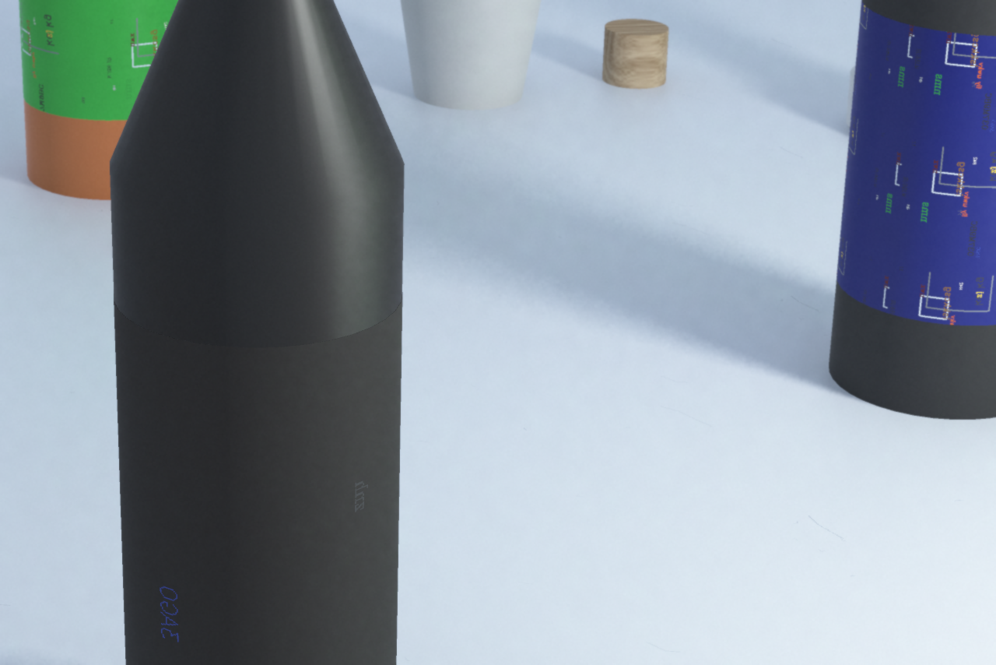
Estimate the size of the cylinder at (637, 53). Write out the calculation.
Real span ≈ 3.6 cm
Opposite edges: (603, 51), (666, 55)
Span in pixels = √((666 − 603)² + (55 − 51)²) = 63 px
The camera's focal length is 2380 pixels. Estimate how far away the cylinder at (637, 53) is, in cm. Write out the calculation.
Distance from the camera = focal length × real span / span in pixels = 2380 × 3.6 / 63 = 136.0 cm
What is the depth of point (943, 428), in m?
0.928
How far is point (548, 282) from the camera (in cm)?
106.2
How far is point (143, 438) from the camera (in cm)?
61.8
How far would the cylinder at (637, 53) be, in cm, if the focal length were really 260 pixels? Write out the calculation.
Distance from the camera = focal length × real span / span in pixels = 260 × 3.6 / 63 = 14.9 cm
